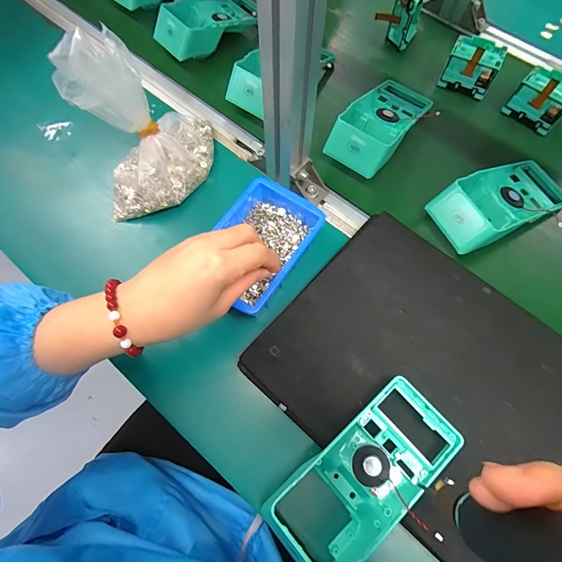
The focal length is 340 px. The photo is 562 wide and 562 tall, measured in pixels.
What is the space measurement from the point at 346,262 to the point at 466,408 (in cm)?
19.0

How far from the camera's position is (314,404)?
347 millimetres

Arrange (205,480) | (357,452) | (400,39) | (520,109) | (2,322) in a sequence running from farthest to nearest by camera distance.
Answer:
(400,39)
(520,109)
(205,480)
(357,452)
(2,322)

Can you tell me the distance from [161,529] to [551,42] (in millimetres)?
889

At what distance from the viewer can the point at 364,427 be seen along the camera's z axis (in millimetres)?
322

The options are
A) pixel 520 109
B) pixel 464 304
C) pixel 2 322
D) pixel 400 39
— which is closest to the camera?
pixel 2 322

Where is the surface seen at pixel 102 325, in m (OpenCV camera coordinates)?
(-0.136, 0.033, 0.259)

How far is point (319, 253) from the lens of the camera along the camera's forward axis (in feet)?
1.42

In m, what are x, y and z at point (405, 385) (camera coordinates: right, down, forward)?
(0.120, 0.101, 0.330)

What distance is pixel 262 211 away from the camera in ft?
1.39

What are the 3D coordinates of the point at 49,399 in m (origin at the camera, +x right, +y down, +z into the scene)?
(-0.196, 0.100, 0.290)

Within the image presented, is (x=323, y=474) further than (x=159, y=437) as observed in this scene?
No

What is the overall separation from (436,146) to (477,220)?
170 mm

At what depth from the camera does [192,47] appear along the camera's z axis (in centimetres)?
52.6

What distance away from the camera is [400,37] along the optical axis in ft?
1.83

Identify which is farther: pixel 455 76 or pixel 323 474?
pixel 455 76

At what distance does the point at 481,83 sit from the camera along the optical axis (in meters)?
0.52

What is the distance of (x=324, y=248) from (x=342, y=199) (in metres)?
0.08

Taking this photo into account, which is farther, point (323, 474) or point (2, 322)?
point (323, 474)

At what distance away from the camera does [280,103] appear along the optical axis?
34.1 cm

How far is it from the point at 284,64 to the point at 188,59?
1.099ft

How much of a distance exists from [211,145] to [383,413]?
1.308 ft

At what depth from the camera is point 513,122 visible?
20.20 inches
